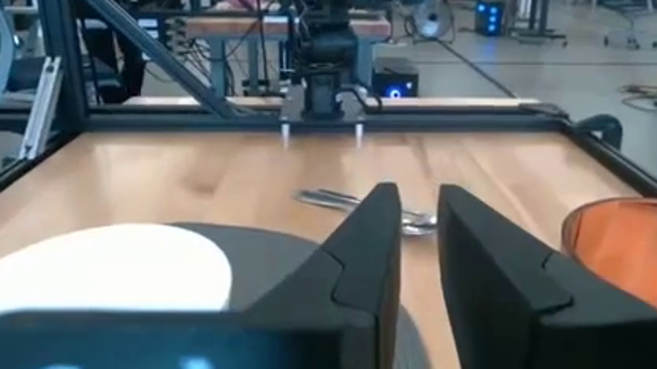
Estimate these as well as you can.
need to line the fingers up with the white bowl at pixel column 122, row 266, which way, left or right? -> left
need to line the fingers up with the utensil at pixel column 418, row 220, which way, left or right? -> right
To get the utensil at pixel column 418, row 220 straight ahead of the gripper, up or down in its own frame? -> down
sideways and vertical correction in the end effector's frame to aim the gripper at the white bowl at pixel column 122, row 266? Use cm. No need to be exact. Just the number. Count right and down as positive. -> -18, 15
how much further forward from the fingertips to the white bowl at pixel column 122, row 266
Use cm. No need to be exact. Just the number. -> 20
